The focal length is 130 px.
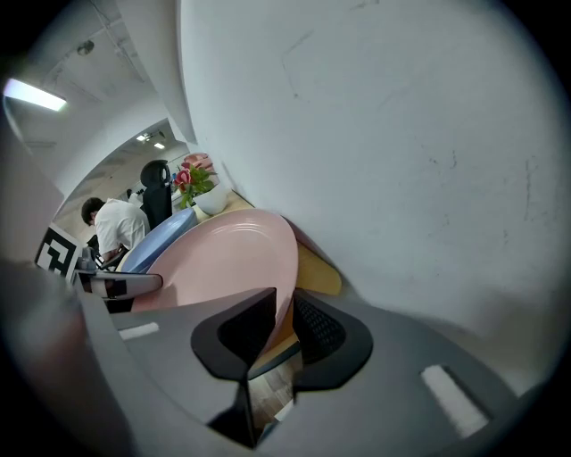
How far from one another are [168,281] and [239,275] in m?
0.138

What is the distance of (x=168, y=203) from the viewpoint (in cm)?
86.4

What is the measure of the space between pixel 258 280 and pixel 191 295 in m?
0.110

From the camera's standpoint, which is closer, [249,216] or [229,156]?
[249,216]

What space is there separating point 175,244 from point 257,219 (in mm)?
159

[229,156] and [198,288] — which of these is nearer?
[198,288]

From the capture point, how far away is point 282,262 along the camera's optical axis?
0.451ft

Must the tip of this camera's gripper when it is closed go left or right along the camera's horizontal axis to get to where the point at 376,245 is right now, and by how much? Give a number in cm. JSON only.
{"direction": "right", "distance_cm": 7.2}

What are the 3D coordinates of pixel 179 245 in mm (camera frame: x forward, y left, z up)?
(195, 184, -40)

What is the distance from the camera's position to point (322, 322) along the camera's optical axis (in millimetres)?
65

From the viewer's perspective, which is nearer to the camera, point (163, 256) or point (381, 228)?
point (381, 228)

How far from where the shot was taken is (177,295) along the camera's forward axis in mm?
154

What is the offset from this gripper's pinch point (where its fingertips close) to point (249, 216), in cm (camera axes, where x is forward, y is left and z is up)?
(8.3, 4.6, 6.1)

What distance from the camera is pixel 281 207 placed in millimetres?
188

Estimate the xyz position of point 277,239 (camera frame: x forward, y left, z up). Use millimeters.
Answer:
(152, 9, -21)

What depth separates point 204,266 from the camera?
18.0 cm

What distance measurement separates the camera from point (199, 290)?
0.157 metres

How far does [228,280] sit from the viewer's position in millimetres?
154

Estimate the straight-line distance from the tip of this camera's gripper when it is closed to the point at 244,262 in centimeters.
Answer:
6.9

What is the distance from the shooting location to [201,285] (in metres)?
0.160

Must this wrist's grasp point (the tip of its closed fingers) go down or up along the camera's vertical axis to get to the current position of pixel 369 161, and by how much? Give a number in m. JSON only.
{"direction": "up", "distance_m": 0.086}

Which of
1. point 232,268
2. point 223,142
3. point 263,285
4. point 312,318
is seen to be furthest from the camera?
point 223,142

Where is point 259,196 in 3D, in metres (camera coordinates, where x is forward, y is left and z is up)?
(0.248, 0.050, 0.047)

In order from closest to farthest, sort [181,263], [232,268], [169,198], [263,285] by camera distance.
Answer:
[263,285] → [232,268] → [181,263] → [169,198]

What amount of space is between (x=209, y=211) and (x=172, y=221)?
0.138 m

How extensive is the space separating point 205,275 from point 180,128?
2.007 metres

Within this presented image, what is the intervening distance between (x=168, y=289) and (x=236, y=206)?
246mm
